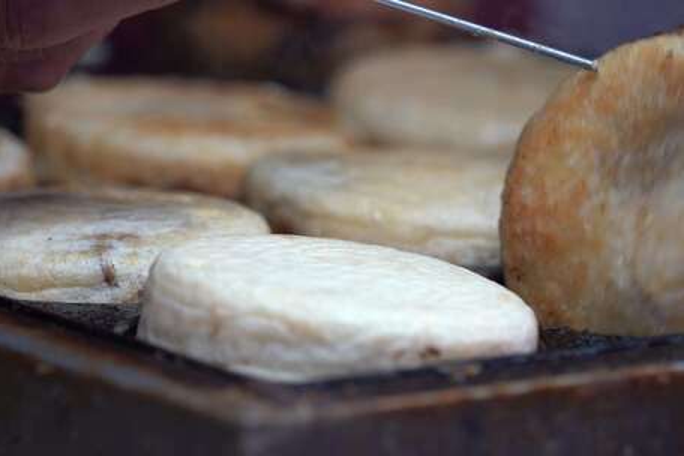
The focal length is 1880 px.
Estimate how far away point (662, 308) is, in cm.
49.9
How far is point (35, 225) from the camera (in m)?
0.556
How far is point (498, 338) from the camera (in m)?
0.453
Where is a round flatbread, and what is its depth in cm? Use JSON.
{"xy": [324, 308], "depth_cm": 44.2}
